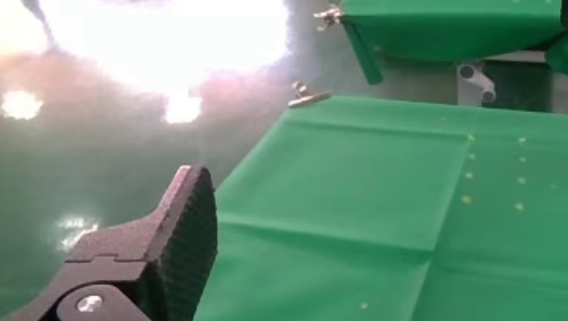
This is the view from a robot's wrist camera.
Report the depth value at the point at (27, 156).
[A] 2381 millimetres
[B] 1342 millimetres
[A] 2381 millimetres

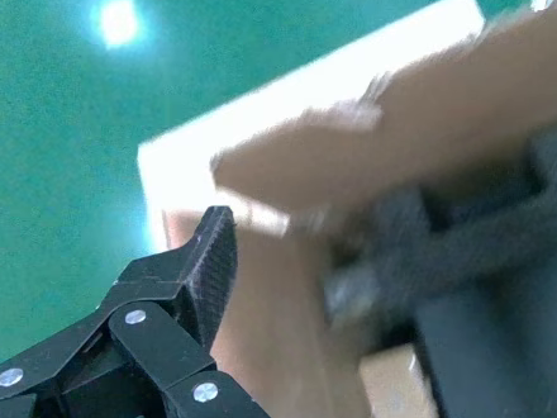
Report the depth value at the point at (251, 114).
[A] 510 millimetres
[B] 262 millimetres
[A] 510 millimetres

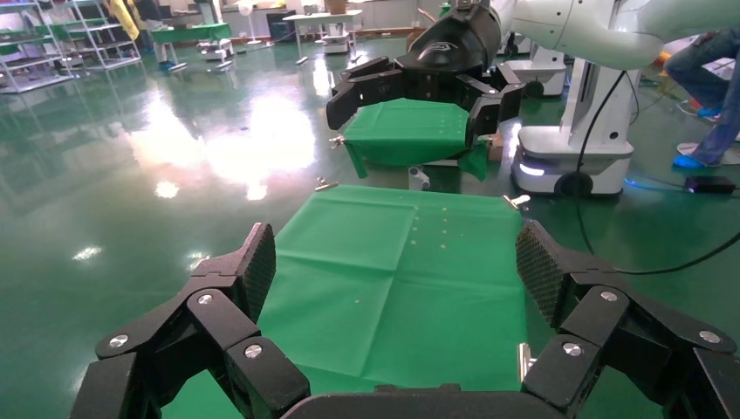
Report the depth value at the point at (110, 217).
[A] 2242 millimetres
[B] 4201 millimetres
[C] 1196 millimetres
[A] 2242 millimetres

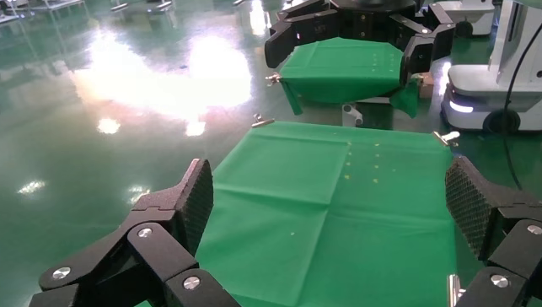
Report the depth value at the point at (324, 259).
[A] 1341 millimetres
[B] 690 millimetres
[B] 690 millimetres

